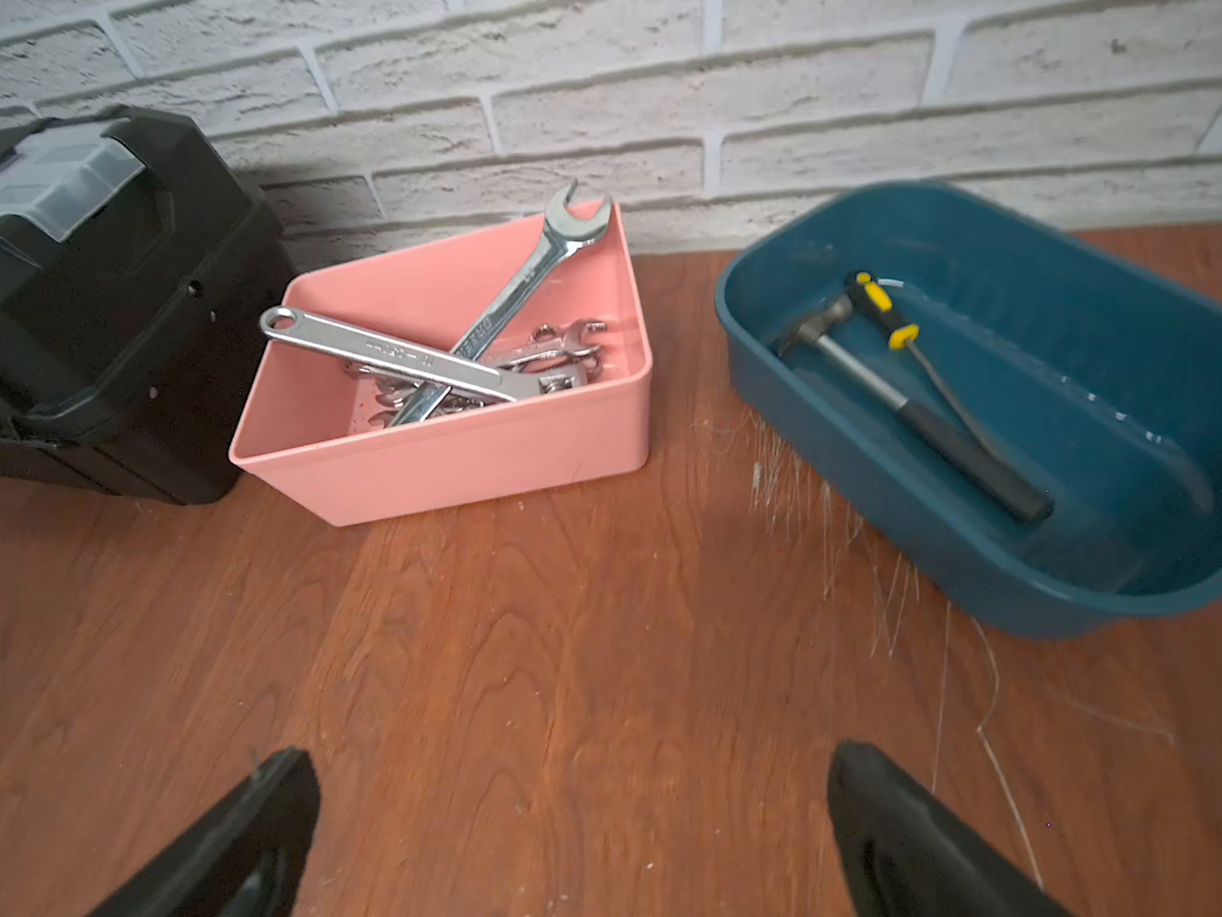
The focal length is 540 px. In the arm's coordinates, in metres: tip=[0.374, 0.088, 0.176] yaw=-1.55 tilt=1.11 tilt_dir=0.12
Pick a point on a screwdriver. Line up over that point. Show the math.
Screwdriver: pixel (916, 351)
Going straight down, the gripper lands at: (664, 854)
Offset right in the picture ≈ 0.173 m
Offset up in the picture ≈ 0.237 m
Picture right, in the arm's axes = (cos(yaw), sin(yaw)) = (cos(-1.55), sin(-1.55)) = (0.021, -1.000)
Picture up, in the arm's axes = (-sin(yaw), cos(yaw)) = (1.000, 0.021)
Move = offset right * picture right + offset up * picture up = 0.173 * (0.021, -1.000) + 0.237 * (1.000, 0.021) = (0.241, -0.168) m
Goal = tip + move = (0.374, 0.088) + (0.241, -0.168) = (0.615, -0.080) m
Length of the move = sqrt(0.241^2 + (-0.168)^2) = 0.294 m
Lined up to begin with (within 0.02 m)? 0.294 >= 0.02, so no
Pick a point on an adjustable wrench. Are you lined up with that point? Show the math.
Adjustable wrench: pixel (382, 345)
Going straight down, the gripper lands at: (664, 854)
Offset right in the picture ≈ -0.160 m
Offset up in the picture ≈ 0.260 m
Picture right, in the arm's axes = (cos(yaw), sin(yaw)) = (cos(-1.55), sin(-1.55)) = (0.021, -1.000)
Picture up, in the arm's axes = (-sin(yaw), cos(yaw)) = (1.000, 0.021)
Move = offset right * picture right + offset up * picture up = -0.160 * (0.021, -1.000) + 0.260 * (1.000, 0.021) = (0.257, 0.165) m
Goal = tip + move = (0.374, 0.088) + (0.257, 0.165) = (0.631, 0.253) m
Length of the move = sqrt(0.257^2 + 0.165^2) = 0.305 m
Lined up (within 0.02 m)? 0.305 >= 0.02, so no
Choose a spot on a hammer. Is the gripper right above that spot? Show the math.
Hammer: pixel (916, 408)
Going straight down, the gripper lands at: (664, 854)
Offset right in the picture ≈ 0.159 m
Offset up in the picture ≈ 0.196 m
Picture right, in the arm's axes = (cos(yaw), sin(yaw)) = (cos(-1.55), sin(-1.55)) = (0.021, -1.000)
Picture up, in the arm's axes = (-sin(yaw), cos(yaw)) = (1.000, 0.021)
Move = offset right * picture right + offset up * picture up = 0.159 * (0.021, -1.000) + 0.196 * (1.000, 0.021) = (0.199, -0.155) m
Goal = tip + move = (0.374, 0.088) + (0.199, -0.155) = (0.573, -0.067) m
Length of the move = sqrt(0.199^2 + (-0.155)^2) = 0.252 m
Lined up (within 0.02 m)? 0.252 >= 0.02, so no
